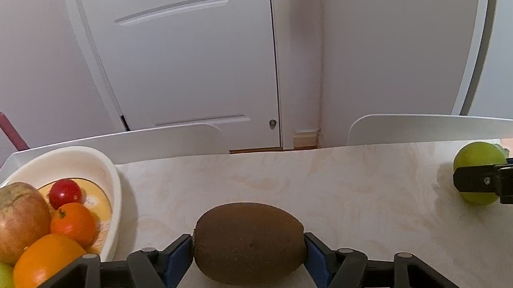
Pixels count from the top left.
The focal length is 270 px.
To have a horizontal scan of the image reach the brown kiwi only after the tomato at <65, 193>, should it begin at the left or right edge?
Options: right | left

left

If the brown kiwi were nudged slightly to the right from the camera's view, would the brown kiwi and the tomato at <65, 193> end up further apart or closer together?
Options: further apart | closer together

further apart

Assuming they are the same real size, which would fill less of this camera's frame, the brown kiwi or the tomato at <65, 193>?
Options: the tomato | the brown kiwi

the tomato

If I poke the cream oval bowl at <107, 166> on its left side, will it slide toward the centre of the photo?
Options: yes | no

yes

Does the brown kiwi fail to be farther from the lens than the tomato at <65, 193>?
Options: no | yes

yes

